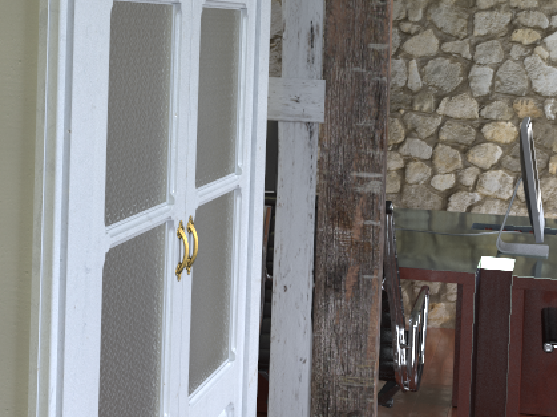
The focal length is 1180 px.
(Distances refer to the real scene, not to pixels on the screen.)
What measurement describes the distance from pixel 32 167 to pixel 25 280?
0.57ft

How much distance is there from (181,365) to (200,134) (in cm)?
48

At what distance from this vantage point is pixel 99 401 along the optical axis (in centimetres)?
208

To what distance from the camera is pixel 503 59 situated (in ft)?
19.4

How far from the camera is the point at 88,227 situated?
1898mm

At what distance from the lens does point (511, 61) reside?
5903 millimetres

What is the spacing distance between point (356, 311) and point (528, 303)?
1689 mm

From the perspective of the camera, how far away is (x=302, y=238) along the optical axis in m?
3.31

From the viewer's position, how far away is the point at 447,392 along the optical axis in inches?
202

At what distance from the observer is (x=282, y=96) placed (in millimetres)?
3260

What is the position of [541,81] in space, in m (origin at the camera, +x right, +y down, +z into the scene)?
(1.33, -0.64, 5.89)

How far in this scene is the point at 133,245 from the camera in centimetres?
219

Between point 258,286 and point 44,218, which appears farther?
point 258,286

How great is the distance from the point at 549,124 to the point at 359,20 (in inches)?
117

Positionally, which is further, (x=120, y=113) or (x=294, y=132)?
(x=294, y=132)

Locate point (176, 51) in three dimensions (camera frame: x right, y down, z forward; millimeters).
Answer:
(-202, -311, 2312)

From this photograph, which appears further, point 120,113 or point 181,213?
point 181,213

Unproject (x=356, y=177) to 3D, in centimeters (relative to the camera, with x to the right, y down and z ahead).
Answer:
(22, -9, 325)

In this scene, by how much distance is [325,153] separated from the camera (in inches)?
128

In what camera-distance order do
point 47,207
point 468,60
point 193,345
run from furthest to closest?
point 468,60, point 193,345, point 47,207

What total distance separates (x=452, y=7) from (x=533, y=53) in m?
0.47

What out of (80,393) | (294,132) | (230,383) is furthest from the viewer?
(294,132)

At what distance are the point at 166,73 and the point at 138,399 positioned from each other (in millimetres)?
621
